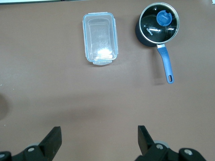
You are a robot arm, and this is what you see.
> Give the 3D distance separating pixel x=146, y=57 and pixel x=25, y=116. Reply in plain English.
Just about 0.657 m.
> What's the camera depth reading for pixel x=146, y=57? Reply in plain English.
Its depth is about 0.635 m.
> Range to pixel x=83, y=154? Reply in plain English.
Close to 0.643 m.
